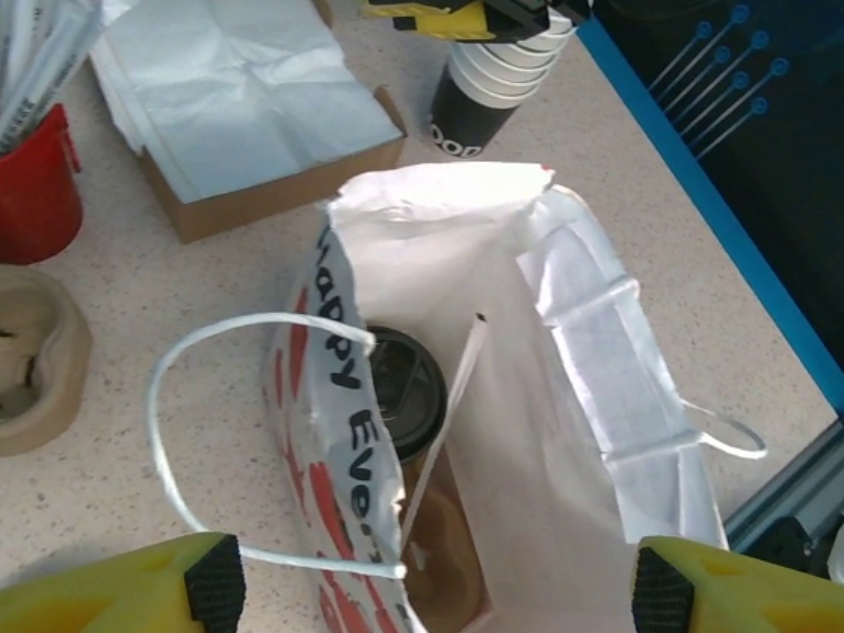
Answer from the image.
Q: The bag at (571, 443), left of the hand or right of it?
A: Right.
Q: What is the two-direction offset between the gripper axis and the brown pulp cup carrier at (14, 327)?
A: Left by 10.4 inches, down by 3.2 inches.
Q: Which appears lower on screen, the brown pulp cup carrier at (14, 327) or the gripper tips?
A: The gripper tips.
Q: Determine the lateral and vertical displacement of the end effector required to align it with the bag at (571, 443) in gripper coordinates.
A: Right by 2.8 inches, down by 4.3 inches.
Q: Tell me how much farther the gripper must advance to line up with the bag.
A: ~7.1 inches.
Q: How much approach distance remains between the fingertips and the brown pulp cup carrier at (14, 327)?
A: ~10.2 inches.
